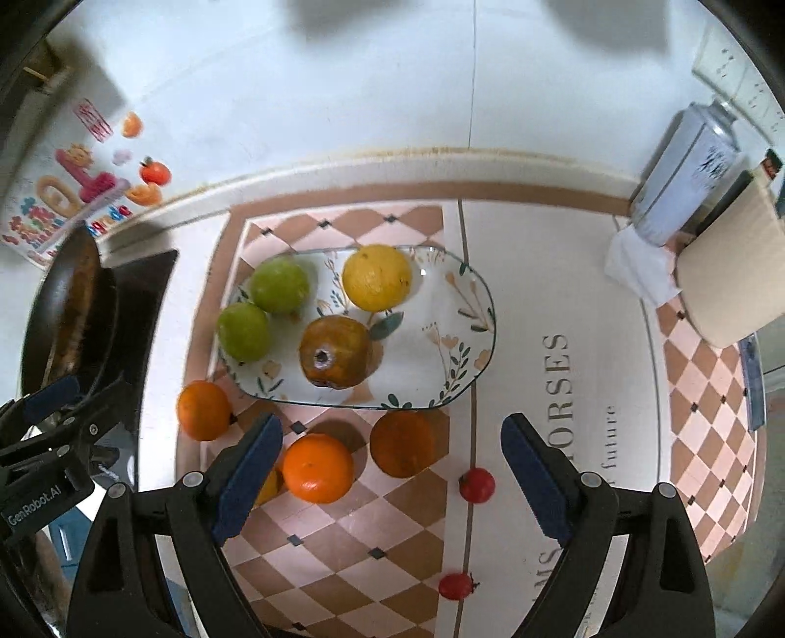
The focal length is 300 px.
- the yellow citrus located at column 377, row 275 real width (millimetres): 59
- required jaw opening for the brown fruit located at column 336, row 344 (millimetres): 55
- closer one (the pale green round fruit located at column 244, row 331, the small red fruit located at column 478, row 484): small red fruit
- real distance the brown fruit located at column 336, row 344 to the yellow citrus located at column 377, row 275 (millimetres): 66
